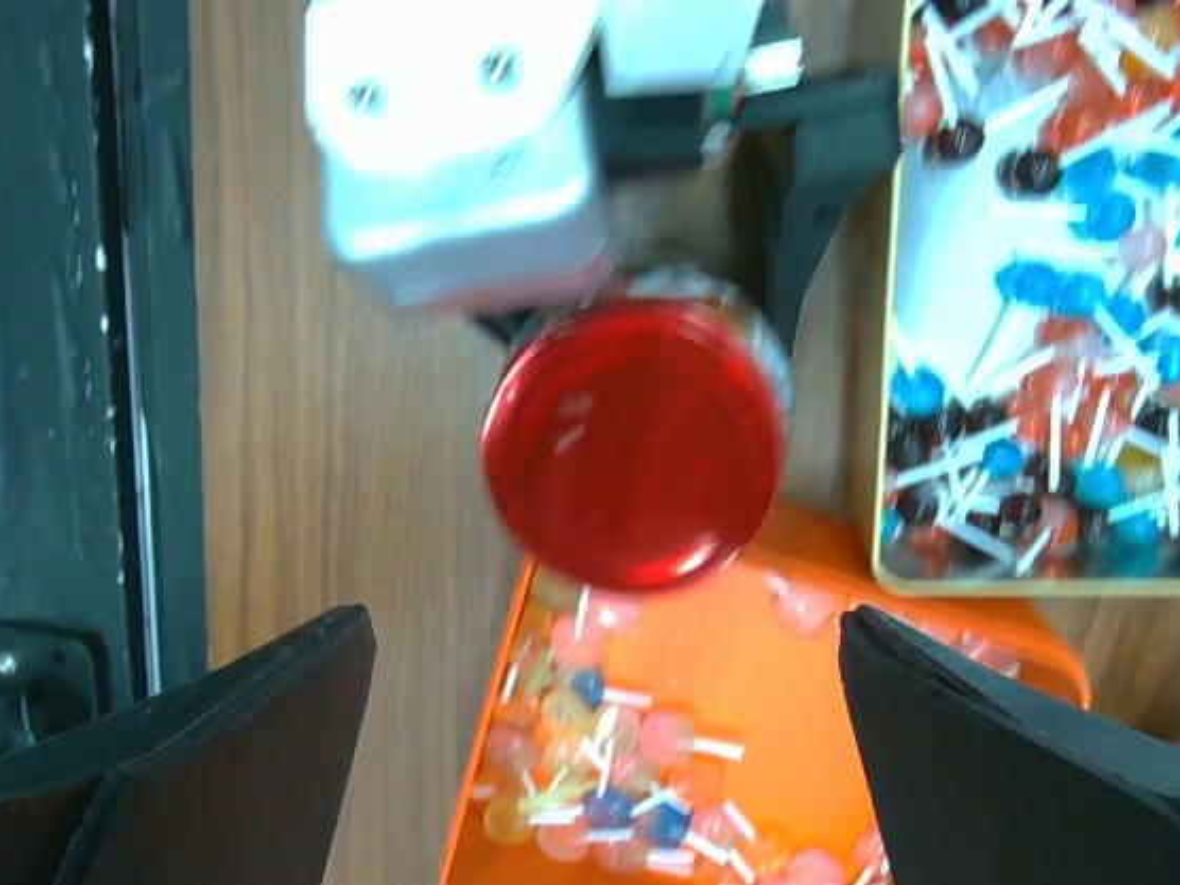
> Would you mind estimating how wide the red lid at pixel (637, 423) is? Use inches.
roughly 2.4 inches
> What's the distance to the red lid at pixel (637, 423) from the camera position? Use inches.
roughly 6.4 inches
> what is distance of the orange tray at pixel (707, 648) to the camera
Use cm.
roughly 32.7 centimeters
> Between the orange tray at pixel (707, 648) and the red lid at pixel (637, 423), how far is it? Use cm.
roughly 18.1 centimeters
